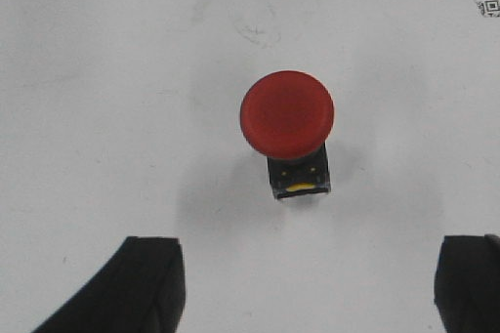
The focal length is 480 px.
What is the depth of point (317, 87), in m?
0.195
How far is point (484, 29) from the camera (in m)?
0.289
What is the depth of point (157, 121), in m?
0.271
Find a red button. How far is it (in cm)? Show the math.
Location: (287, 108)
Endpoints: (240, 115), (333, 115)
Apparent span = 333 − 240 = 93 px
True span ≈ 3.7 cm
Depth = focal length × true span ÷ apparent span = 480 × 3.7 ÷ 93 = 19.1 cm
